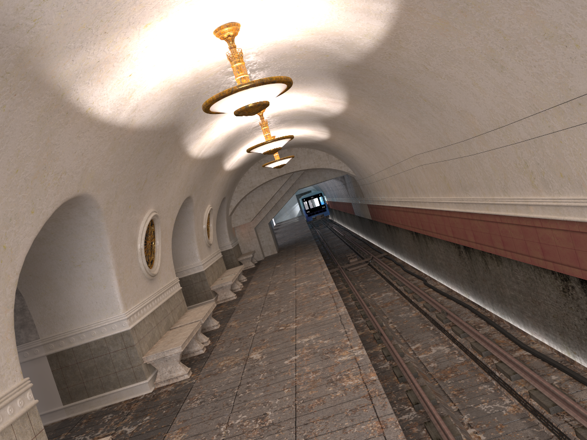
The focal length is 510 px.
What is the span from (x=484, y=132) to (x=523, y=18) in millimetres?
2540

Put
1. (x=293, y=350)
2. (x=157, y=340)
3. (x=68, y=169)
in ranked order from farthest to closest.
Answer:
(x=157, y=340)
(x=293, y=350)
(x=68, y=169)

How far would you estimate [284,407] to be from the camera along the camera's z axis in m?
5.37

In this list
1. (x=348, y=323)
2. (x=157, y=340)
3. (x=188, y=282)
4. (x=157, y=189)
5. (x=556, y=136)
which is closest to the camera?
(x=556, y=136)

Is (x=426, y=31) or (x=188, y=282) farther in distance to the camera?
(x=188, y=282)

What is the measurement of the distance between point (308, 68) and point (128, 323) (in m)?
4.63

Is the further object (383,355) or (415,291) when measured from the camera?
(415,291)

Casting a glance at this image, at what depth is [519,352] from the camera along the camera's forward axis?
734 centimetres

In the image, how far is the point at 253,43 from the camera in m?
6.13

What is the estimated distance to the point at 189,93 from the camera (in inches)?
273

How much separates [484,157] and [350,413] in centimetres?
403

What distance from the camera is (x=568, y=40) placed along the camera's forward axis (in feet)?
12.7

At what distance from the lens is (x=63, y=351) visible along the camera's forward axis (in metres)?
7.41

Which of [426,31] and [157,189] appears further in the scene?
[157,189]

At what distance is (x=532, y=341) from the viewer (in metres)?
7.58

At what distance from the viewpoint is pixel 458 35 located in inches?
194

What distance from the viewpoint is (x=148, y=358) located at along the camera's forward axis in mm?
7499

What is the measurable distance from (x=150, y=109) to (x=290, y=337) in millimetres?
4030

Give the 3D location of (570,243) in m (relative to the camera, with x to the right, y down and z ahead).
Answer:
(3.02, 0.26, 5.56)

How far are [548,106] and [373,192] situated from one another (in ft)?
43.3

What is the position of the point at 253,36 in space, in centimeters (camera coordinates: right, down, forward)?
(-47, -213, 590)

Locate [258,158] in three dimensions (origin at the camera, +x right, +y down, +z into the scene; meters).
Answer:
(-1.32, -2.29, 19.05)

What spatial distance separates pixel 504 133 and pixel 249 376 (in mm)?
4423
